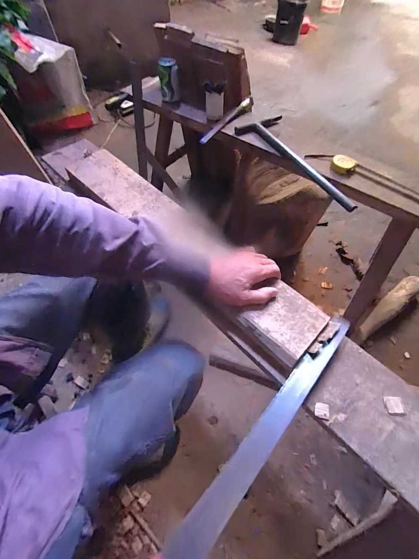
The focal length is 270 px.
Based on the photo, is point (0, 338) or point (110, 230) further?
point (0, 338)

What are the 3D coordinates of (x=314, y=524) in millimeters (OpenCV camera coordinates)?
(258, 572, 724)

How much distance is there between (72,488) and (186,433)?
488 mm

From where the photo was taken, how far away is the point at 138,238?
364mm

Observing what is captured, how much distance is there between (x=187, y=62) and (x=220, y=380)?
1.044 m

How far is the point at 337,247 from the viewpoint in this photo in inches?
44.57

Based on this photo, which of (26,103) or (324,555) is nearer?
(324,555)

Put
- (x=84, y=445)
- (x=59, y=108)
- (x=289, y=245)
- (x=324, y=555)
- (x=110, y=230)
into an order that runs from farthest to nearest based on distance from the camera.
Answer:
(x=59, y=108) > (x=289, y=245) > (x=324, y=555) > (x=84, y=445) > (x=110, y=230)

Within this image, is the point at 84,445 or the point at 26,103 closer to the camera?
the point at 84,445

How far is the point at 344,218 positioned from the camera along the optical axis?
3.998ft

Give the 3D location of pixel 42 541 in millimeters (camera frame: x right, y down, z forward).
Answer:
(-189, 290, 357)

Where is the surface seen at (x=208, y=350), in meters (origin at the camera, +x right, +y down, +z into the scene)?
(0.002, 0.207, 0.883)

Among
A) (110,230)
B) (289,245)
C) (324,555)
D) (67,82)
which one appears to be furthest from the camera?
(67,82)

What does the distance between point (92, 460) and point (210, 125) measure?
2.800 ft

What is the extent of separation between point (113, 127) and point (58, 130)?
34.3 centimetres

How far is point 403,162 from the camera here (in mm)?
1529

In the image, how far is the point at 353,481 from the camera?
0.744m

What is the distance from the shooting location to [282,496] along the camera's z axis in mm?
754

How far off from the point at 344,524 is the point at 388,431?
0.499m

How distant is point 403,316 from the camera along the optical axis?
936mm

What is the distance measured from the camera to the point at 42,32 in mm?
1123

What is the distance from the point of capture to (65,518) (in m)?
0.369

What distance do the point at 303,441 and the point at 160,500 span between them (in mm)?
401
